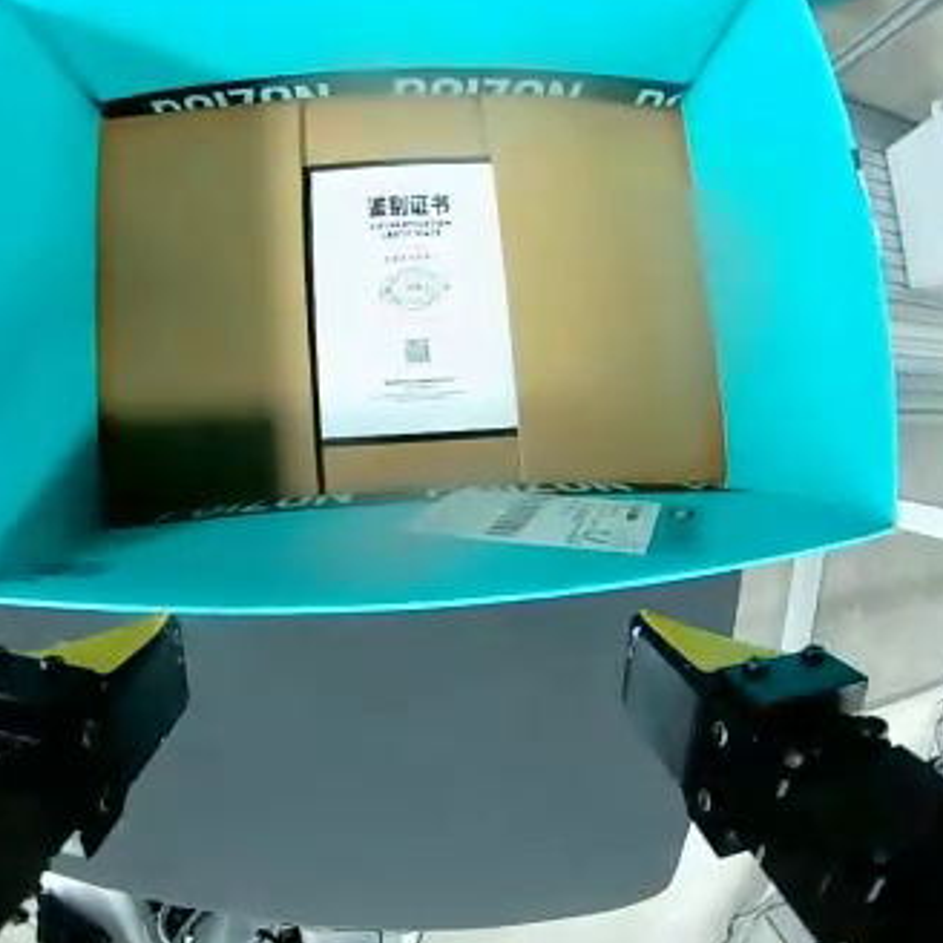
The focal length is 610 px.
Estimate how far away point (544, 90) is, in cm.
33.3
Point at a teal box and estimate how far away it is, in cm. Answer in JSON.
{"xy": [711, 38], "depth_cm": 26.7}
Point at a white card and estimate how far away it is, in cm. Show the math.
Position in the image: (412, 306)
Edges: (403, 163), (419, 433)
Size in pixels = sqrt((419 - 403)^2 + (433 - 163)^2) = 270 px
True size ≈ 16.3 cm
Depth = focal length * true size / size in pixels = 610 * 16.3 / 270 = 36.8 cm
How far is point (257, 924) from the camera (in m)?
0.35
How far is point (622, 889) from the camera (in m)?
0.36
